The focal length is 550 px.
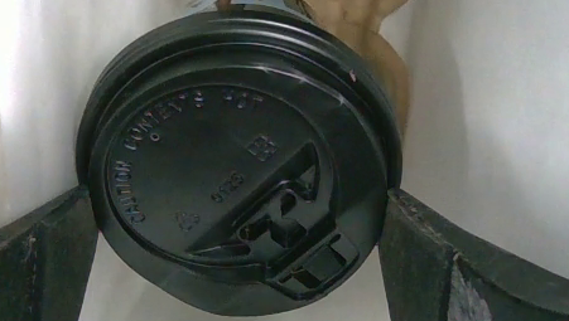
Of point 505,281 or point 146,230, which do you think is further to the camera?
point 146,230

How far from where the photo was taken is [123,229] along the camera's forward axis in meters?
0.15

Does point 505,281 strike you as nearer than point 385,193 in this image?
Yes

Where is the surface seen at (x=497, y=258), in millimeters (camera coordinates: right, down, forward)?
(37, 17, 97)

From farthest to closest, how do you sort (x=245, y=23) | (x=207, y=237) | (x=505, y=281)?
1. (x=207, y=237)
2. (x=245, y=23)
3. (x=505, y=281)

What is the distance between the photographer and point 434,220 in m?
0.12

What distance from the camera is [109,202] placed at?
0.14 meters

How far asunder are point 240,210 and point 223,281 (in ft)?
0.08

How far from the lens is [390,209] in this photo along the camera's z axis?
13.4 cm

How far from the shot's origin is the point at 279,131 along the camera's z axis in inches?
5.27

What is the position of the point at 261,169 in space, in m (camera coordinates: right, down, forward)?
(-0.006, 0.002, 0.140)

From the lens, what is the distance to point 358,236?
14.7 cm

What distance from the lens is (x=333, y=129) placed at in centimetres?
13.2

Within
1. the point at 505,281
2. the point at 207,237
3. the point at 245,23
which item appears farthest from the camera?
the point at 207,237

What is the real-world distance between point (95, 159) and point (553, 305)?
0.10 meters

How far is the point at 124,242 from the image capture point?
5.86 inches

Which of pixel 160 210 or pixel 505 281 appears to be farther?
pixel 160 210

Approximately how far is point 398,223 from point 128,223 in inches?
2.79

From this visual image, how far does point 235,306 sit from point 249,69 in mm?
72

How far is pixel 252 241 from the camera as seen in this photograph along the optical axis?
15.0 centimetres

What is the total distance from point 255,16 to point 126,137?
0.141 ft

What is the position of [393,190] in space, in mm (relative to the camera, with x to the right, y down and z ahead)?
(27, 8, 141)

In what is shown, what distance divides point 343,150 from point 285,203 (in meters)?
0.02
